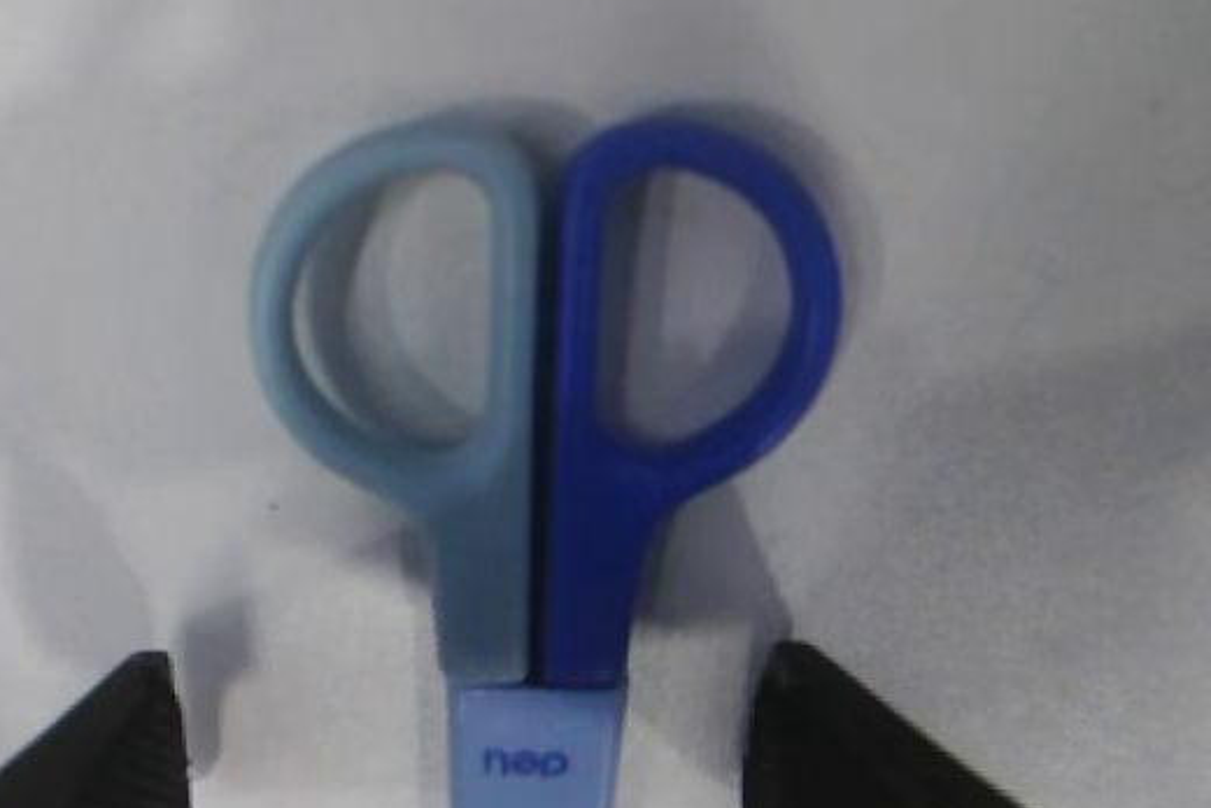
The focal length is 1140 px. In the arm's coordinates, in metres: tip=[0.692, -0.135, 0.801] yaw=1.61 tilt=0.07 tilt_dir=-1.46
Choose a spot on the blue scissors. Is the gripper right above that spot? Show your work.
Blue scissors: at (536, 557)
Spot straight below the gripper: (459, 679)
Gap right in the picture ≈ 0.008 m
Gap up in the picture ≈ 0.016 m
Picture right, in the arm's axes = (cos(yaw), sin(yaw)) = (cos(1.61), sin(1.61)) = (-0.039, 0.999)
Picture up, in the arm's axes = (-sin(yaw), cos(yaw)) = (-0.999, -0.039)
Move = gap right × picture right + gap up × picture up = 0.008 × (-0.039, 0.999) + 0.016 × (-0.999, -0.039) = (-0.016, 0.007) m
New position = tip + move = (0.692, -0.135) + (-0.016, 0.007) = (0.676, -0.128) m
Distance to move = √((-0.016)² + 0.007²) = 0.017 m
Lined up (within 0.02 m)? 0.017 < 0.02, so yes
